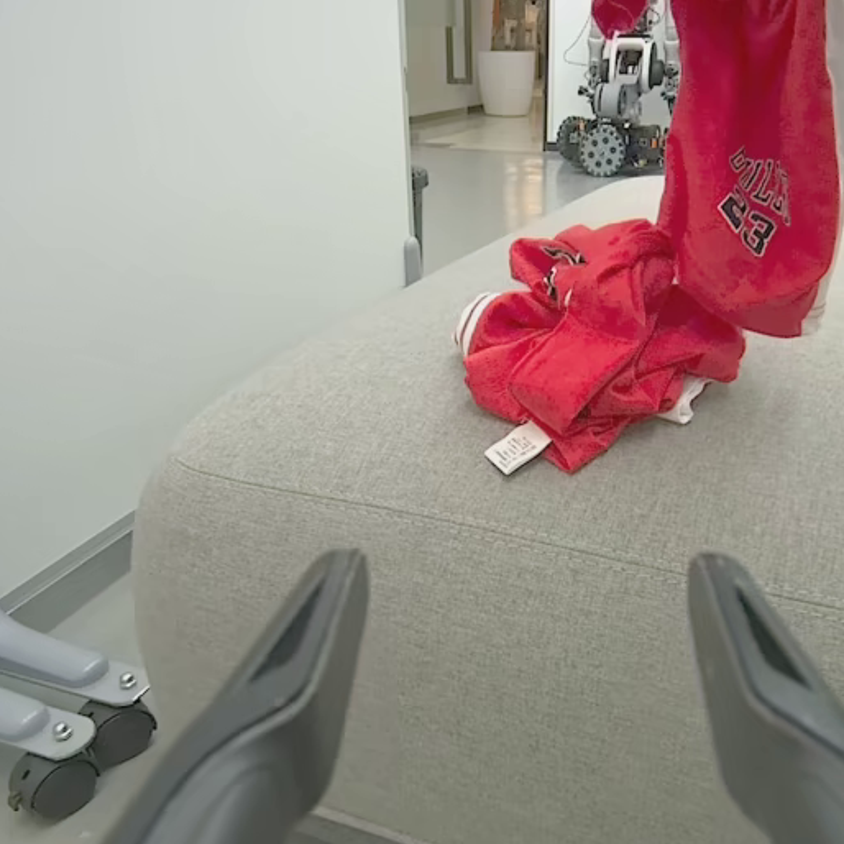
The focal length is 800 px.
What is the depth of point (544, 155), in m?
4.173
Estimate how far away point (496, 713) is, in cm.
40.2
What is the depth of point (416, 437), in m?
0.438
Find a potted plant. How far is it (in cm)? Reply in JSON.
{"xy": [521, 25], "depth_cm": 452.6}
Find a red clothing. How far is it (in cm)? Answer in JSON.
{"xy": [587, 345], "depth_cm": 40.3}
